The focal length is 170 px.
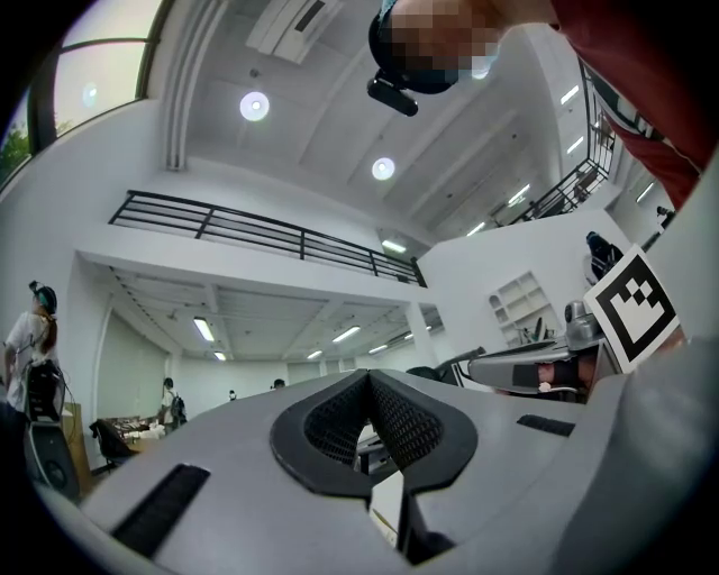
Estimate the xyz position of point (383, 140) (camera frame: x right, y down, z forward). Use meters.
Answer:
(0.520, -3.824, 3.640)

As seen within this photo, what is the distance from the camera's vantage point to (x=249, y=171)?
2.588 m

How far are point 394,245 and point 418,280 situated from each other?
2.625 m

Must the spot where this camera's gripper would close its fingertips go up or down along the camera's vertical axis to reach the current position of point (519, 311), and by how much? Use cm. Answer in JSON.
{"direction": "down", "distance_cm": 38.2}

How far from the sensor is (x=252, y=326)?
3.223 m

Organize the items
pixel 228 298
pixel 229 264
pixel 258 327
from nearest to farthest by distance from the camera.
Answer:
pixel 229 264 → pixel 228 298 → pixel 258 327

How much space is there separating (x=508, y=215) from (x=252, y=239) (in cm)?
906.5

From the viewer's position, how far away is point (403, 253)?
6.893m

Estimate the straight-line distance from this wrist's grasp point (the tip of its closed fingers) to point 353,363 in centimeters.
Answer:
800.8

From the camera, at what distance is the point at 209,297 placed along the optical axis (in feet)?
6.148

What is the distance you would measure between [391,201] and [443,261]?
292.3cm

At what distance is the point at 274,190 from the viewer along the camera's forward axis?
3.044 meters

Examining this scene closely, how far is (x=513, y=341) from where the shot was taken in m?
2.262

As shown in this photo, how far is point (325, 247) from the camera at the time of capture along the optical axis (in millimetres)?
2981

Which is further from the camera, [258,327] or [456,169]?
[456,169]

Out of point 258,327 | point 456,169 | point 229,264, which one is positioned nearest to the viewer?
point 229,264

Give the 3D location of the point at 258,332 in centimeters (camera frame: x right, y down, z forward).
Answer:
(-248.4, 111.5, 357.4)

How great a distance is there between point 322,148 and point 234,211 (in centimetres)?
288.6

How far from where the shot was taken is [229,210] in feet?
6.768

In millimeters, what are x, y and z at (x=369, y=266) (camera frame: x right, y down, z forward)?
(110, -406, 3522)

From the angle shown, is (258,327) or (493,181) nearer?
(258,327)

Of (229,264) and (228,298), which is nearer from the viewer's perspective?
(229,264)

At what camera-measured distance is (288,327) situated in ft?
11.916

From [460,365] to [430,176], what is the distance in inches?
214.44

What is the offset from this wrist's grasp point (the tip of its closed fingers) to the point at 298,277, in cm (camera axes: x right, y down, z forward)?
(-85.2, -15.8, 198.9)

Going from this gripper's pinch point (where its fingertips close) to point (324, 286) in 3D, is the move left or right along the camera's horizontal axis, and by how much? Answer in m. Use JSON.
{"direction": "left", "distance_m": 0.550}

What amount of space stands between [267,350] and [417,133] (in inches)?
304.57
